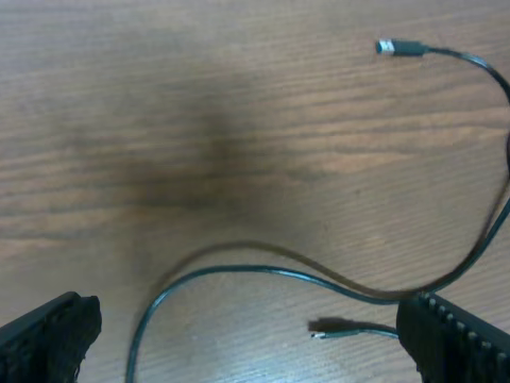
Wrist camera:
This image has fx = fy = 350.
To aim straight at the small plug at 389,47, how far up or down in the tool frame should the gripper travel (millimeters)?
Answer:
A correction of 53 mm up.
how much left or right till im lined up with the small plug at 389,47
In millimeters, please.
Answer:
It's 121 mm right.
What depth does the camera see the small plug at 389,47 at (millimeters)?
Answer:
Close to 300 mm.
